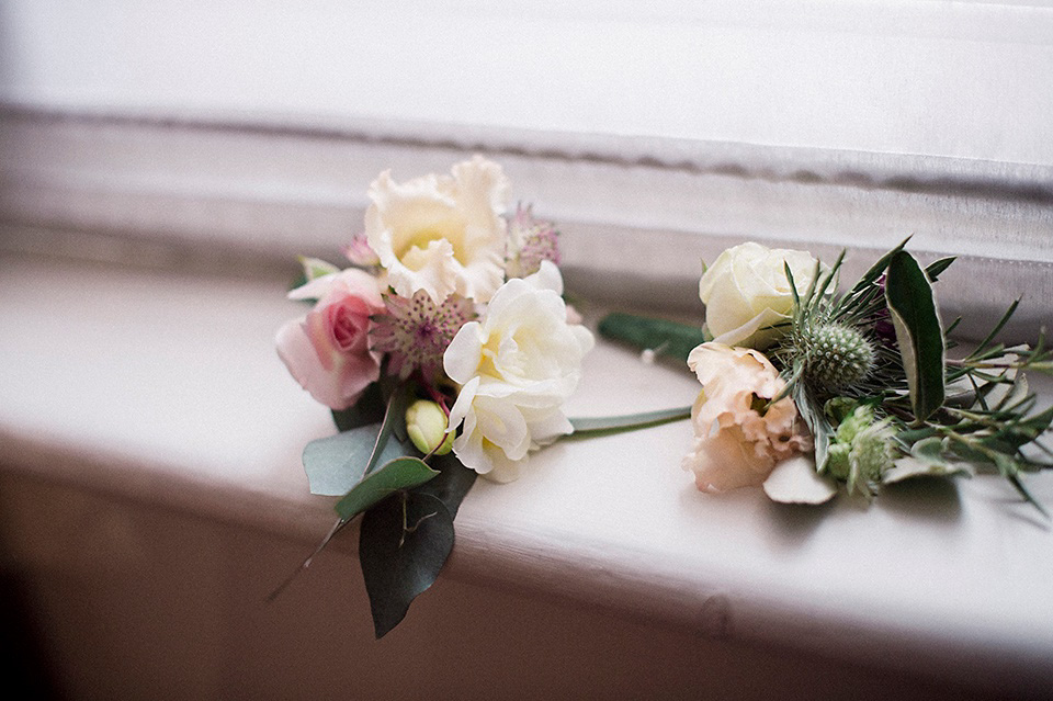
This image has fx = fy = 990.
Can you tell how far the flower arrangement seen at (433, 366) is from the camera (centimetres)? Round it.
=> 29 cm, roughly.
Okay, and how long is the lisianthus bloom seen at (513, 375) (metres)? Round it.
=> It's 0.06 m long.
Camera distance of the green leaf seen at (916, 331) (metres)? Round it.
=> It's 0.24 m away.
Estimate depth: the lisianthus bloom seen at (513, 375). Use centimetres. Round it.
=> Roughly 27 cm.
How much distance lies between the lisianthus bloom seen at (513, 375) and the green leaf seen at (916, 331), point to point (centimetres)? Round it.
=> Best guess: 10 cm.
